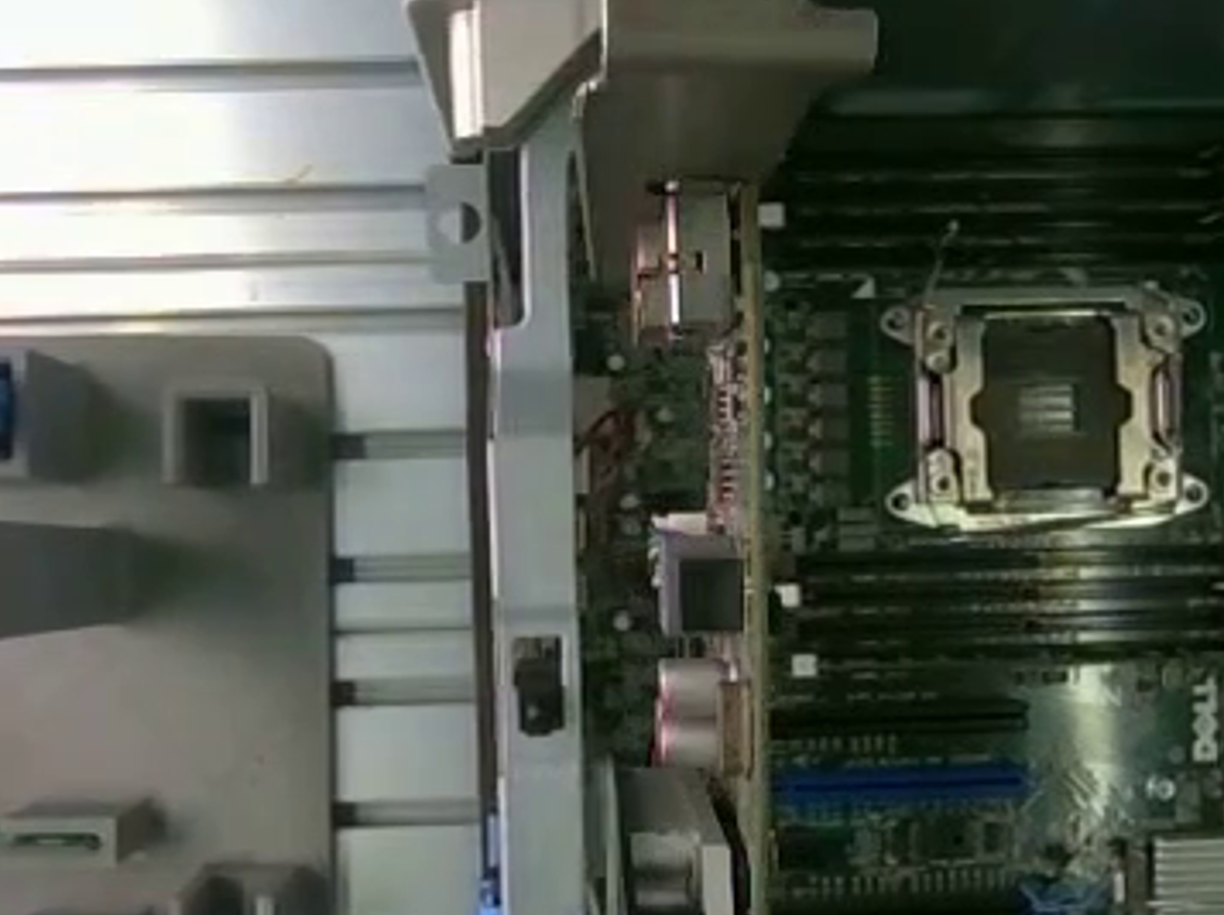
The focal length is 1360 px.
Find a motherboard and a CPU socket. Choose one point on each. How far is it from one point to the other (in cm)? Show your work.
Motherboard: pixel (1102, 663), depth: about 42.7 cm
CPU socket: pixel (1050, 388), depth: about 42.1 cm
Offset in the image plane: about 8.8 cm
Depth offset = 42.7 - 42.1 = 0.6 cm
Total distance = sqrt(offset in the image plane^2 + depth offset^2) = sqrt(8.8^2 + 0.6^2) = 8.8 cm
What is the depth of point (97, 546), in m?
0.406
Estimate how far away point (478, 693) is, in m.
0.416
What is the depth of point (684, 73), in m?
0.127
